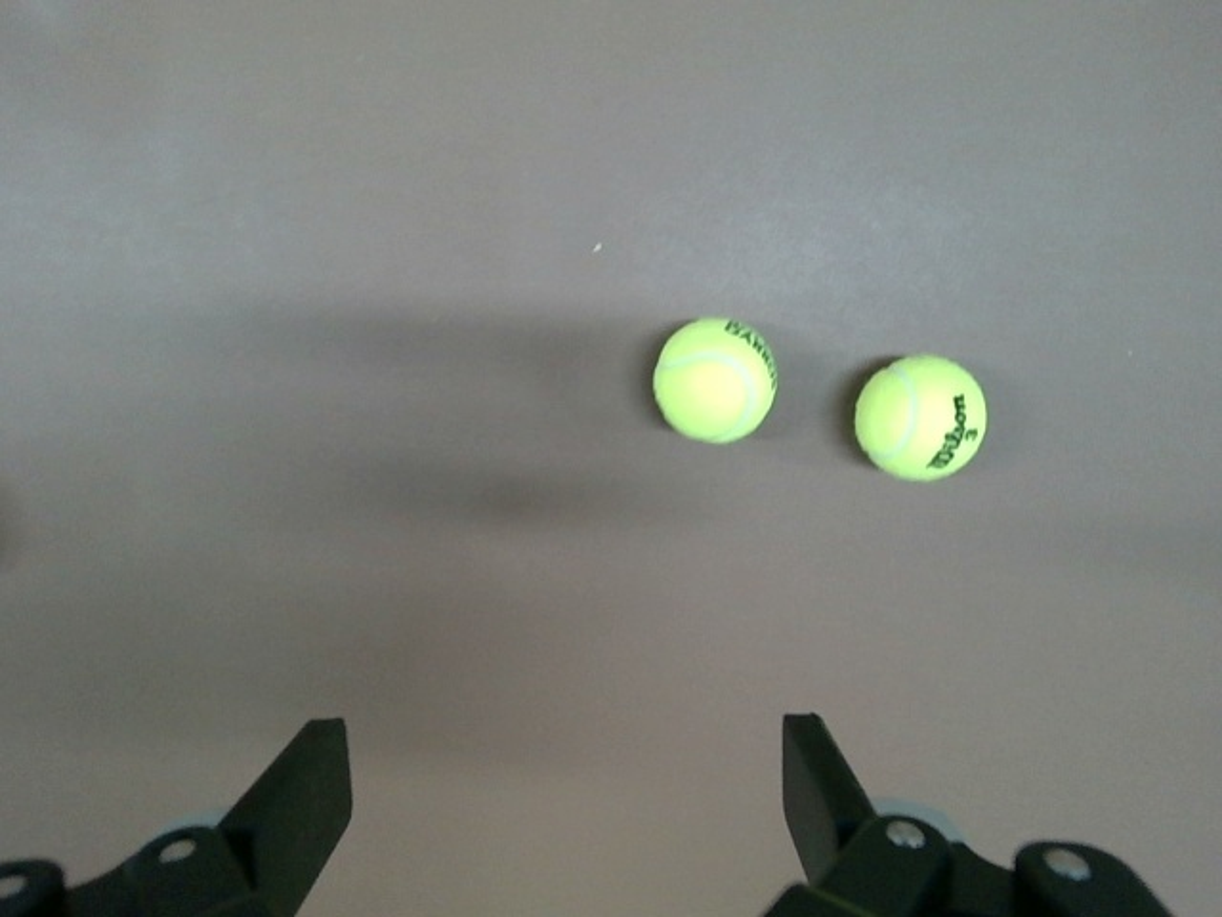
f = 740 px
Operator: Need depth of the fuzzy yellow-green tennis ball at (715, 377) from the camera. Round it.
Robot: Around 15 inches
